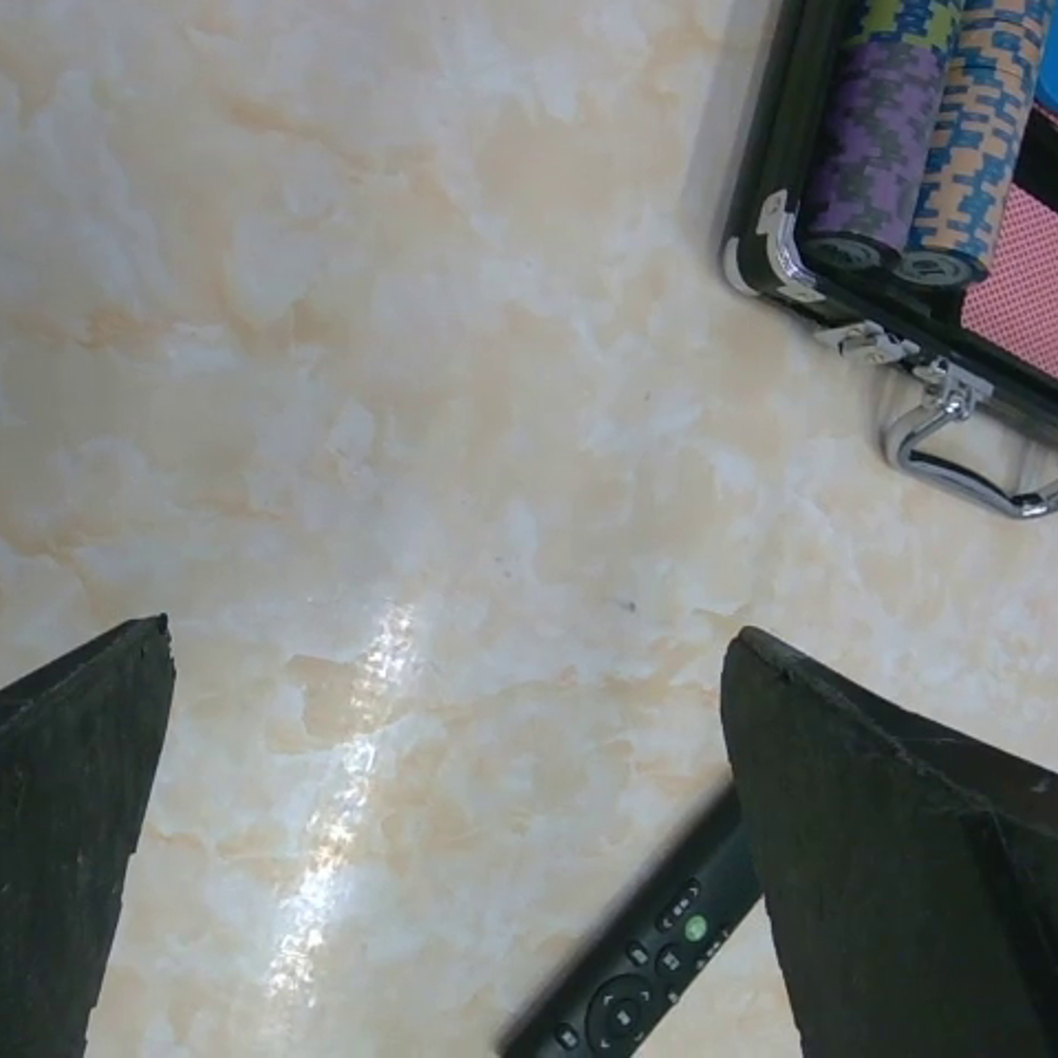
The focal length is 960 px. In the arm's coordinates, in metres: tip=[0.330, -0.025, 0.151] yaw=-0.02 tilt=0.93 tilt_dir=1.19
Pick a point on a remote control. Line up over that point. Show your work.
Remote control: at (618, 990)
Going straight down, the gripper lands at: (228, 588)
Offset right in the image ≈ 0.131 m
Offset up in the image ≈ -0.141 m
Image right, in the arm's axes = (cos(yaw), sin(yaw)) = (cos(-0.02), sin(-0.02)) = (1.000, -0.020)
Image up, in the arm's axes = (-sin(yaw), cos(yaw)) = (0.020, 1.000)
Move = offset right * image right + offset up * image up = 0.131 * (1.000, -0.020) + (-0.141) * (0.020, 1.000) = (0.128, -0.144) m
Goal = tip + move = (0.330, -0.025) + (0.128, -0.144) = (0.458, -0.169) m
Length of the move = sqrt(0.128^2 + (-0.144)^2) = 0.193 m
Lined up to begin with (within 0.02 m)? 0.193 >= 0.02, so no
